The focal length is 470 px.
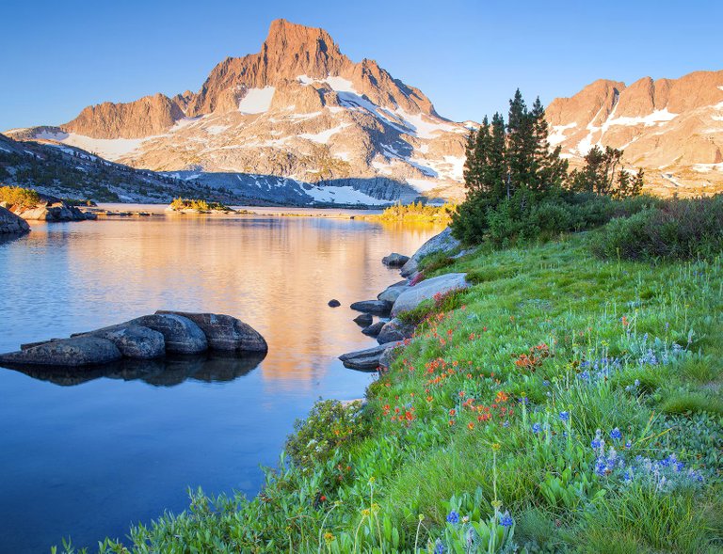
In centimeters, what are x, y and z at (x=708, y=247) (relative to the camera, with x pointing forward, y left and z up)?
(1253, -919, 77)

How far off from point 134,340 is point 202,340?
276 cm

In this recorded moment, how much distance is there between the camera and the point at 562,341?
26.8 feet

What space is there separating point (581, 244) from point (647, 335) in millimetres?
16206

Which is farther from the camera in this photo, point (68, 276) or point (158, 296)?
point (68, 276)

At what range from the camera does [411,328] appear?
63.5 feet

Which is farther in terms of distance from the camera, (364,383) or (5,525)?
(364,383)

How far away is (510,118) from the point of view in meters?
46.2

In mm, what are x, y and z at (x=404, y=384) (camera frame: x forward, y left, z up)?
(10086, -913, -2289)

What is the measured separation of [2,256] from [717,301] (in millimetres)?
59215

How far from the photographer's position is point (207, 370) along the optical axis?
62.5 feet

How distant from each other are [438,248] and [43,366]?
103 feet

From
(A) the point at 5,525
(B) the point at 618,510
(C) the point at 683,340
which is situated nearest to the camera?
(B) the point at 618,510

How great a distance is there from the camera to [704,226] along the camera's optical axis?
45.0 ft

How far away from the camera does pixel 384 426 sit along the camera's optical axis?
27.5ft

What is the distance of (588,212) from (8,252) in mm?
57383

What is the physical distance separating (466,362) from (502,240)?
22100 millimetres

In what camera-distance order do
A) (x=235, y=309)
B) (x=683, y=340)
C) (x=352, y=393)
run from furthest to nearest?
(x=235, y=309)
(x=352, y=393)
(x=683, y=340)

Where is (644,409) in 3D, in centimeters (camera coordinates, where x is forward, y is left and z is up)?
(471, -282, -132)

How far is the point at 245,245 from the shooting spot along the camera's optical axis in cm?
6794

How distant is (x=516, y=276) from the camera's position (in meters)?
17.3

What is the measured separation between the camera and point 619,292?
37.3 ft

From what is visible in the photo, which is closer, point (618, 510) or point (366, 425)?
point (618, 510)
